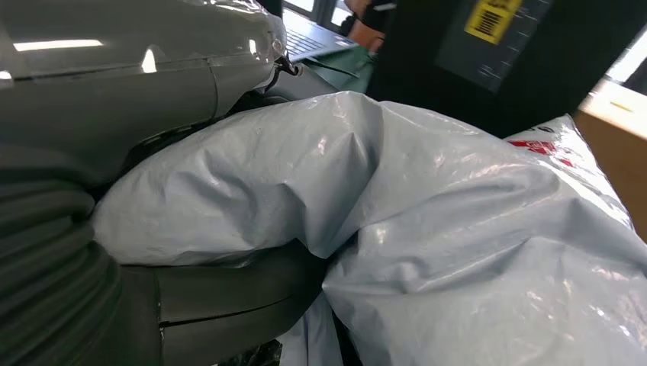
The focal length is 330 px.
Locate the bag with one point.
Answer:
(427,252)

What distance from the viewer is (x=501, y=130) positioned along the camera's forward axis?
0.757 feet
